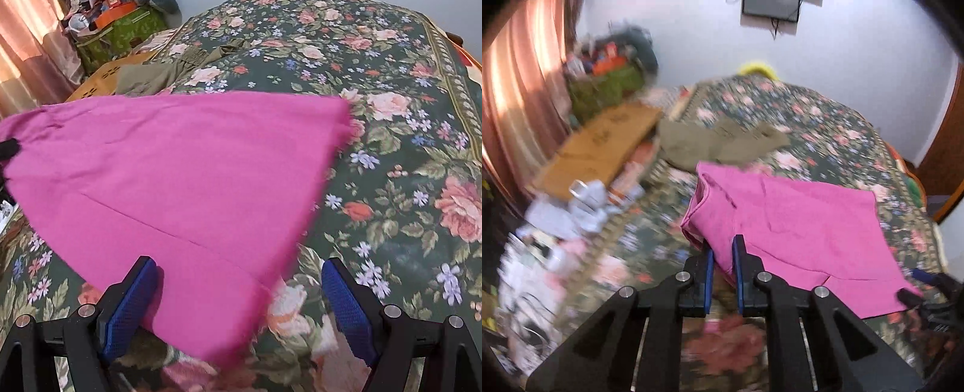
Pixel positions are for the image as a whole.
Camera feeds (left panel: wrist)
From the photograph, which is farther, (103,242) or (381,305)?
(103,242)

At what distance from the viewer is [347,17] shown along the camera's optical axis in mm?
429

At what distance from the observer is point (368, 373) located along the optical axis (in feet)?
0.286

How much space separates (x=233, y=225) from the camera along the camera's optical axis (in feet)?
0.443

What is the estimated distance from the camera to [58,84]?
123.8cm

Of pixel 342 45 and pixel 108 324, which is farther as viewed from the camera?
pixel 342 45

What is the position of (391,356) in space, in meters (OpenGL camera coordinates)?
(0.044, -0.046, -0.050)

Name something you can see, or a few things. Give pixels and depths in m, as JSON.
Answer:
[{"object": "floral bedspread", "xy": [424, 157], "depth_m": 0.179}]

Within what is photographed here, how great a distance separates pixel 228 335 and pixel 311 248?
8.2 centimetres

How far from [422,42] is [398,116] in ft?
0.878

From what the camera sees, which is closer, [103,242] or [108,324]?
[108,324]

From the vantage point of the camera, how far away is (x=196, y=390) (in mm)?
79

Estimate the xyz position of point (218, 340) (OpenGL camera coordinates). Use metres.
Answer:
(-0.010, -0.062, -0.093)

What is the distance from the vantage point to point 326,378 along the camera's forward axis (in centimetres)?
8.9

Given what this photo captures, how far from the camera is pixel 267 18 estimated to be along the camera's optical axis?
1.744 feet

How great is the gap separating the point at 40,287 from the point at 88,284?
0.143ft

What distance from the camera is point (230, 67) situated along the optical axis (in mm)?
328

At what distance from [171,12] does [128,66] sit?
4.223 feet
